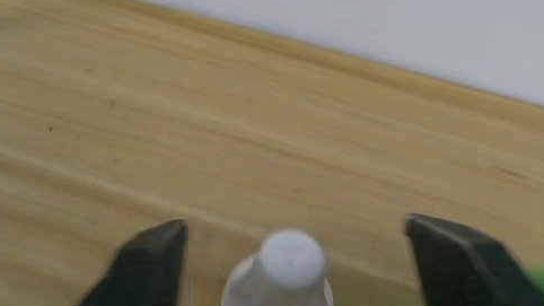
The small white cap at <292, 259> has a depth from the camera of 9.0 cm.
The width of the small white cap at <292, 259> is 1.2 cm.
